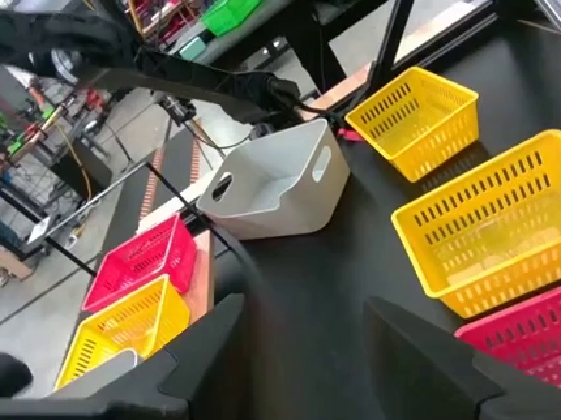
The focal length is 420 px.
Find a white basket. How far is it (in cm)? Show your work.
Position in the image: (285, 171)
Edges: (203, 211), (346, 165)
Size in pixels = √((346 − 203)² + (211 − 165)²) = 150 px
Physical size ≈ 21.9 cm
Depth = focal length × physical size / size in pixels = 420 × 21.9 / 150 = 61.3 cm
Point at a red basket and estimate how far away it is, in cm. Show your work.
Position in the image: (146, 249)
Edges: (84, 304), (194, 245)
Size in pixels = √((194 − 84)² + (304 − 245)²) = 125 px
Physical size ≈ 16.8 cm
Depth = focal length × physical size / size in pixels = 420 × 16.8 / 125 = 56.4 cm
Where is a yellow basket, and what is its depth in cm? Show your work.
Position in the image: (415, 121)
Edges: (378, 151), (464, 87)
Size in pixels = √((464 − 378)² + (151 − 87)²) = 107 px
Physical size ≈ 13.8 cm
Depth = focal length × physical size / size in pixels = 420 × 13.8 / 107 = 54.2 cm
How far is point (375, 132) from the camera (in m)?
0.591
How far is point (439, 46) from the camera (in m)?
0.646
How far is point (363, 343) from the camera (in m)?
0.395
